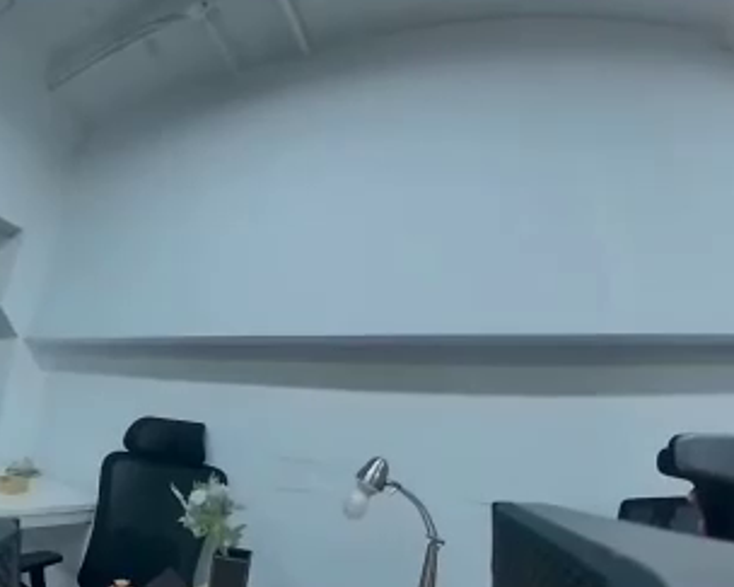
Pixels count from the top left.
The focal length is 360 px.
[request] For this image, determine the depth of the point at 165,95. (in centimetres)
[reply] About 199.1 cm from the camera.
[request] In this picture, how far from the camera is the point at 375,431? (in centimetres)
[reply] Depth: 118.1 cm.
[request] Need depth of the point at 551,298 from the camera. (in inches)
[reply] Roughly 44.3 in from the viewpoint.
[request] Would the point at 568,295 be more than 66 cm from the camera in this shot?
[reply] yes
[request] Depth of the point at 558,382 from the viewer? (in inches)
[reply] The point at 558,382 sits about 45.7 in away.
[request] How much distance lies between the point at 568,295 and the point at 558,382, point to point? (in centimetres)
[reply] I get 27.5 cm.
